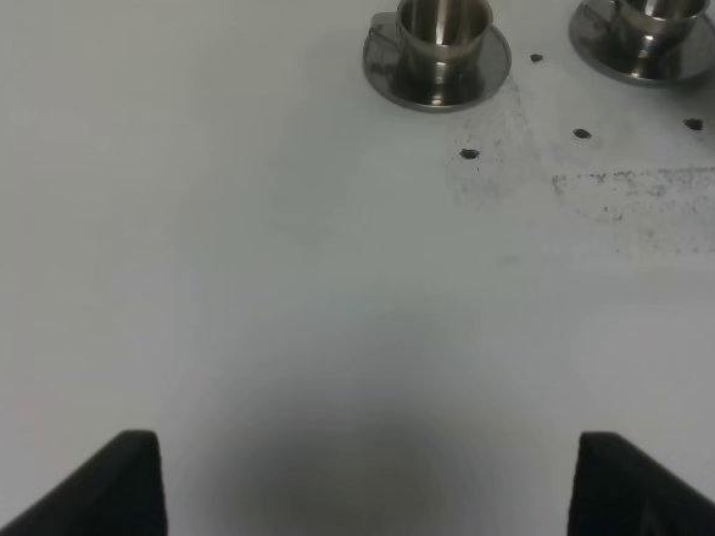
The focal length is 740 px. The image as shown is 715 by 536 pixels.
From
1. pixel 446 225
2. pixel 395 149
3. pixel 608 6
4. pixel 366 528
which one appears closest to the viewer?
pixel 366 528

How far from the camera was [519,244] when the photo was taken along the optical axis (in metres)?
0.397

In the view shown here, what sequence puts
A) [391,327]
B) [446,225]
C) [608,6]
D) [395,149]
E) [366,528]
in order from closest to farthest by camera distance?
[366,528] → [391,327] → [446,225] → [395,149] → [608,6]

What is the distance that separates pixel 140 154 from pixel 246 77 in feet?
0.277

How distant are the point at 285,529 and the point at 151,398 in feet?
0.293

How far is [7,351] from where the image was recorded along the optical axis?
0.363 m

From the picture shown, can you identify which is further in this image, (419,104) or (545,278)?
(419,104)

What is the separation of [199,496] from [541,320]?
0.604ft

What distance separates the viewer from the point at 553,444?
0.339 meters

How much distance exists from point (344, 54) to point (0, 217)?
0.743ft

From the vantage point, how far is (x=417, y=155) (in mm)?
431

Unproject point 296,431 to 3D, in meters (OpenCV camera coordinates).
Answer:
(-0.028, 0.076, 0.341)

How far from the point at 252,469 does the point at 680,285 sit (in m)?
0.233

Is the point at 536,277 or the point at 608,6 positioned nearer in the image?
the point at 536,277

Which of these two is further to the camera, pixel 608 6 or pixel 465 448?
pixel 608 6

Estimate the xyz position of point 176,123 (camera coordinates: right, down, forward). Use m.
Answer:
(-0.108, -0.086, 0.444)

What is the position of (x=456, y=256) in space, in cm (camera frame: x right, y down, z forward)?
(5.3, -0.6, 39.3)

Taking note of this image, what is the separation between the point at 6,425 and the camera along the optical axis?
0.343 meters

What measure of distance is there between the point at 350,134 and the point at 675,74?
202 millimetres

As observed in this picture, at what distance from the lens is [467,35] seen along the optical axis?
448 mm

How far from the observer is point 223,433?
341 millimetres

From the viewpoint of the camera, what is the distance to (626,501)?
0.102 metres

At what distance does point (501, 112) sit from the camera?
44.9 cm
